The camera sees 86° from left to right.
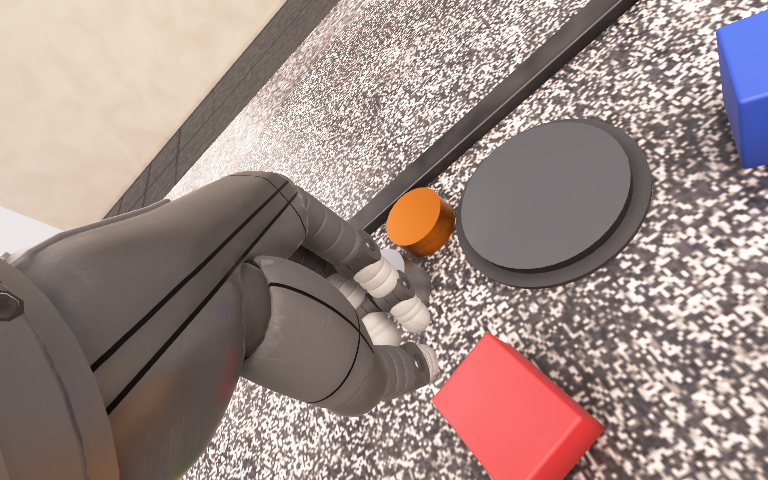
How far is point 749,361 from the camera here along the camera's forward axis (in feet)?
0.60

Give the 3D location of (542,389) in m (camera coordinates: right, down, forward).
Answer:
(0.075, 0.070, 0.193)

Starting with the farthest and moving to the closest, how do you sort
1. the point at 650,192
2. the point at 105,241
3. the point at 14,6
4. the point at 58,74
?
the point at 58,74
the point at 14,6
the point at 650,192
the point at 105,241

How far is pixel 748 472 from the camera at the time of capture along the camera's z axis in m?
0.17

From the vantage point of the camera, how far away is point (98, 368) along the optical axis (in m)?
0.05

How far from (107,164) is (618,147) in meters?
5.72

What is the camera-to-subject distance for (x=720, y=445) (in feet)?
0.58

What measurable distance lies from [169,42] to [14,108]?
1.70m

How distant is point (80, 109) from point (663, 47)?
5447 mm

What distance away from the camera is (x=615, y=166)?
24.8 centimetres

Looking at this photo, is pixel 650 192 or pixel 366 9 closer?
pixel 650 192

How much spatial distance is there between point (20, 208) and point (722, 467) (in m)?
6.44

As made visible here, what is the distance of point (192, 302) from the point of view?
0.06 meters

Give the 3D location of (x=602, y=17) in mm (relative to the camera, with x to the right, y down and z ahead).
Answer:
(163, -166, 307)

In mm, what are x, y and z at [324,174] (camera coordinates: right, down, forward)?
(-70, -77, 483)

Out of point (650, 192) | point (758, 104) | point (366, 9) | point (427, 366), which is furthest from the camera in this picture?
point (366, 9)

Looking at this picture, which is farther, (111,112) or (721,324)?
(111,112)

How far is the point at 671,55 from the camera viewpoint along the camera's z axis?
0.27m

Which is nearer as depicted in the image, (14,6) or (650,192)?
(650,192)

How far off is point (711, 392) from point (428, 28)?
442 millimetres

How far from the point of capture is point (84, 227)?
0.07 meters

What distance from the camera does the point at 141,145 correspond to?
4774 millimetres

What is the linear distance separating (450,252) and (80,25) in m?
5.04
